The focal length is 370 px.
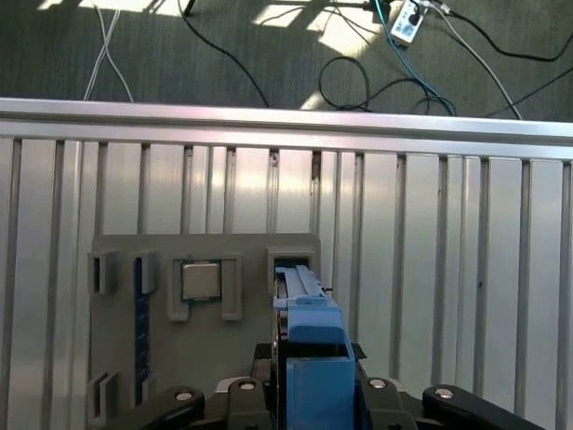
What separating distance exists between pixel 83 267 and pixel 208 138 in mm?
168

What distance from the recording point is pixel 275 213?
1.133 feet

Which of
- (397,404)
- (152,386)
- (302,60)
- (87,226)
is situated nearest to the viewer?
(397,404)

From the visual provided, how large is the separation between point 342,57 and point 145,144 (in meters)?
1.018

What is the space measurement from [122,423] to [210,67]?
1.236 meters

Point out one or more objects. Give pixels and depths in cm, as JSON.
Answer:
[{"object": "fixture", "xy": [117, 316], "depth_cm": 32.8}, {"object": "chip", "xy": [202, 280], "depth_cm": 32.2}, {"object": "blue-edged card", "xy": [141, 316], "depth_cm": 31.4}, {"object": "disk", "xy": [312, 355], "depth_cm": 12.3}]

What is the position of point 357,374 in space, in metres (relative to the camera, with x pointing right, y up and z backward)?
(0.023, -0.052, -0.121)

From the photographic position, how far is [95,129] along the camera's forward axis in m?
0.341

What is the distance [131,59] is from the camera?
3.893ft

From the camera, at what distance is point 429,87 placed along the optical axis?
1213 millimetres

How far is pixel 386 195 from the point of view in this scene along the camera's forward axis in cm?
34.8

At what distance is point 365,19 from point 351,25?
5.1cm

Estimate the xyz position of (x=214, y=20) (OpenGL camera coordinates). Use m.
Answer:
(-0.235, 0.631, -1.195)

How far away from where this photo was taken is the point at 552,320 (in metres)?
0.348

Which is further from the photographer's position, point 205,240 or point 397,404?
point 205,240

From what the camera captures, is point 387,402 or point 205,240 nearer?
point 387,402

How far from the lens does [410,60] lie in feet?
3.971

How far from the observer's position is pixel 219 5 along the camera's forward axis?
1.197m
